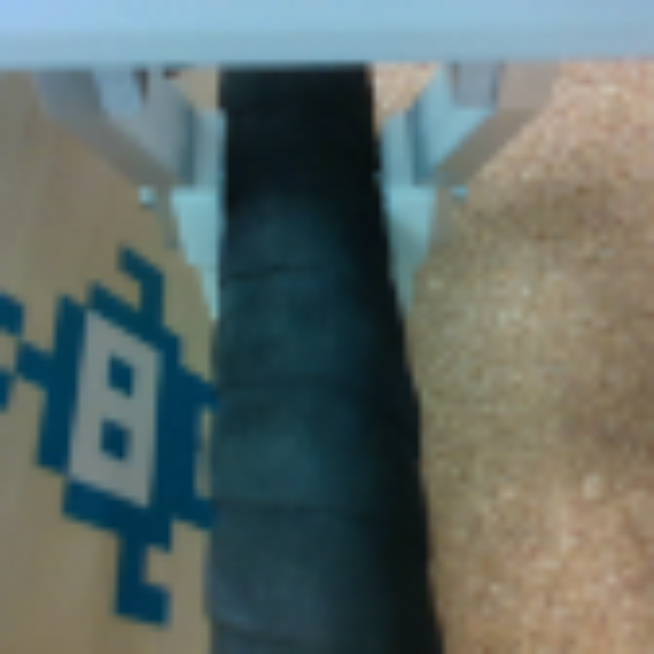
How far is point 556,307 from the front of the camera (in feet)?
0.908

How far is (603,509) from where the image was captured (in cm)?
24.2

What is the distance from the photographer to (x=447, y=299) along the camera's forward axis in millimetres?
300

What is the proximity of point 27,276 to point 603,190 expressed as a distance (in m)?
0.198

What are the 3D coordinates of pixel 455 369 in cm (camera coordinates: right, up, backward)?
(4.2, -1.5, -28.6)

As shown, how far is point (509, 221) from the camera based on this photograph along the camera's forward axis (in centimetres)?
30.1

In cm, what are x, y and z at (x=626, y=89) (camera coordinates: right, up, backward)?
(10.7, 8.8, -30.3)

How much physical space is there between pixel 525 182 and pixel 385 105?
2.73 inches

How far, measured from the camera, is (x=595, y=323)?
0.879 feet

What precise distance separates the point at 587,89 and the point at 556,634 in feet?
0.641

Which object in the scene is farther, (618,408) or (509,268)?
(509,268)

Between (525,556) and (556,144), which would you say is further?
(556,144)

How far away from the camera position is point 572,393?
0.261m

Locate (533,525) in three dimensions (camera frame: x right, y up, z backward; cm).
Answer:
(6.0, -6.0, -24.9)

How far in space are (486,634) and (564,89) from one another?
0.200m

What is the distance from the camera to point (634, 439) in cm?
24.6

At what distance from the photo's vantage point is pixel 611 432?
250 mm

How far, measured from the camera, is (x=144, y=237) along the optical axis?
21.1cm

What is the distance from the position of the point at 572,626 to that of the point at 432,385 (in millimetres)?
91
